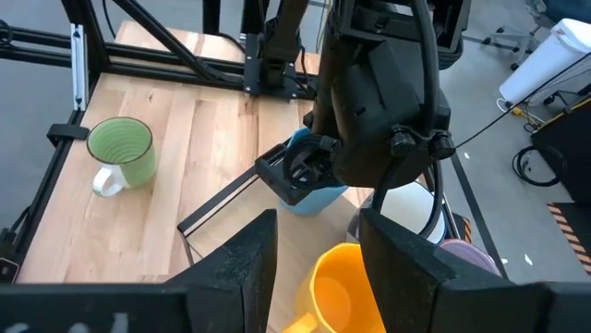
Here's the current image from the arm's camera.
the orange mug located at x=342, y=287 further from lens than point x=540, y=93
No
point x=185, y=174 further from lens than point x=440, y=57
Yes
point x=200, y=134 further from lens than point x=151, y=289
Yes
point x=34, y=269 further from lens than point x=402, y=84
Yes
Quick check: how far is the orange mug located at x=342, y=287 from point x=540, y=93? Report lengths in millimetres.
Approximately 3217 mm
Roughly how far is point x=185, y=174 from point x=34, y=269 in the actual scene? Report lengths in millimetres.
Approximately 250 mm
